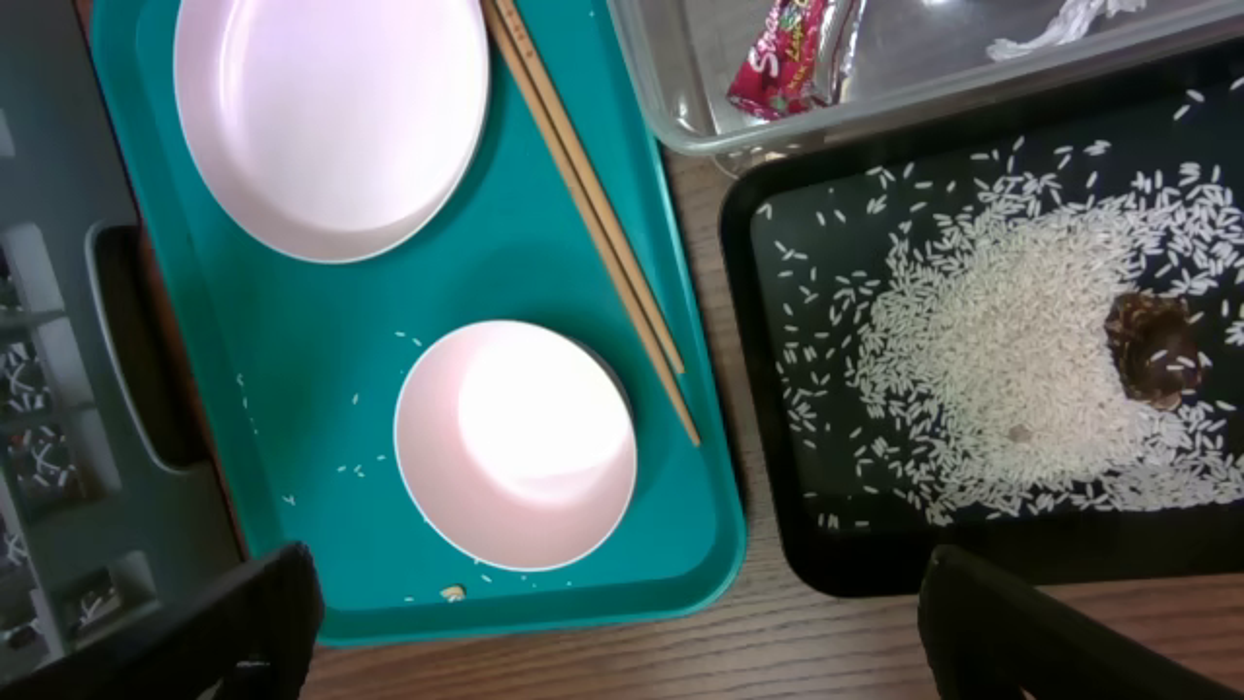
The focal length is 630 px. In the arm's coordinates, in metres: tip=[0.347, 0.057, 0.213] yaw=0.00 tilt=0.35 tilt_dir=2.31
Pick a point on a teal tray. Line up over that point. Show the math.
Teal tray: pixel (292, 323)
Spot straight below the gripper: (727, 348)
Error right in the picture ≈ -0.251 m
Error up in the picture ≈ 0.000 m
Picture right, in the arm's axes = (cos(yaw), sin(yaw)) = (cos(0.00), sin(0.00)) = (1.000, 0.000)
Picture up, in the arm's axes = (-sin(yaw), cos(yaw)) = (0.000, 1.000)
Move = error right × picture right + error up × picture up = -0.251 × (1.000, 0.000) + 0.000 × (0.000, 1.000) = (-0.251, 0.000) m
Target = tip + move = (0.347, 0.057) + (-0.251, 0.000) = (0.096, 0.057) m
Length of the move = √((-0.251)² + 0.000²) = 0.251 m
Already lined up (within 0.02 m)? 0.251 ≥ 0.02, so no
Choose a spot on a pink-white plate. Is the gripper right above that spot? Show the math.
Pink-white plate: pixel (331, 88)
Spot straight below the gripper: (727, 348)
Error right in the picture ≈ -0.214 m
Error up in the picture ≈ 0.129 m
Picture right, in the arm's axes = (cos(yaw), sin(yaw)) = (cos(0.00), sin(0.00)) = (1.000, 0.000)
Picture up, in the arm's axes = (-sin(yaw), cos(yaw)) = (0.000, 1.000)
Move = error right × picture right + error up × picture up = -0.214 × (1.000, 0.000) + 0.129 × (0.000, 1.000) = (-0.214, 0.129) m
Target = tip + move = (0.347, 0.057) + (-0.214, 0.129) = (0.133, 0.186) m
Length of the move = √((-0.214)² + 0.129²) = 0.250 m
Lined up (within 0.02 m)? 0.250 ≥ 0.02, so no
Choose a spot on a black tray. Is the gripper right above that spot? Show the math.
Black tray: pixel (1081, 545)
Spot straight below the gripper: (727, 348)
Error right in the picture ≈ 0.153 m
Error up in the picture ≈ -0.076 m
Picture right, in the arm's axes = (cos(yaw), sin(yaw)) = (cos(0.00), sin(0.00)) = (1.000, 0.000)
Picture up, in the arm's axes = (-sin(yaw), cos(yaw)) = (0.000, 1.000)
Move = error right × picture right + error up × picture up = 0.153 × (1.000, 0.000) + (-0.076) × (0.000, 1.000) = (0.153, -0.076) m
Target = tip + move = (0.347, 0.057) + (0.153, -0.076) = (0.500, -0.019) m
Length of the move = √(0.153² + (-0.076)²) = 0.171 m
Lined up (within 0.02 m)? 0.171 ≥ 0.02, so no
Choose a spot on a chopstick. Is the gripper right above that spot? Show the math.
Chopstick: pixel (558, 152)
Spot straight below the gripper: (727, 348)
Error right in the picture ≈ -0.084 m
Error up in the picture ≈ 0.091 m
Picture right, in the arm's axes = (cos(yaw), sin(yaw)) = (cos(0.00), sin(0.00)) = (1.000, 0.000)
Picture up, in the arm's axes = (-sin(yaw), cos(yaw)) = (0.000, 1.000)
Move = error right × picture right + error up × picture up = -0.084 × (1.000, 0.000) + 0.091 × (0.000, 1.000) = (-0.084, 0.091) m
Target = tip + move = (0.347, 0.057) + (-0.084, 0.091) = (0.263, 0.148) m
Length of the move = √((-0.084)² + 0.091²) = 0.124 m
Lined up (within 0.02 m)? 0.124 ≥ 0.02, so no
